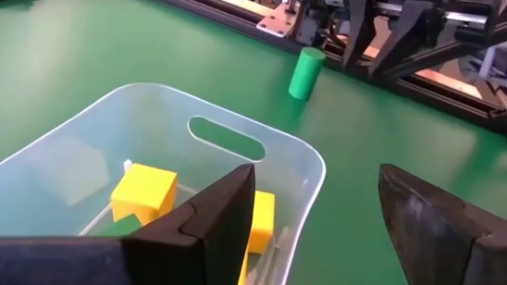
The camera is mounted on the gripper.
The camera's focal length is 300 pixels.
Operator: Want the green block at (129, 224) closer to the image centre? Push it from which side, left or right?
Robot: left
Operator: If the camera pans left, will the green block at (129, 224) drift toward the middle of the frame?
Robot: yes
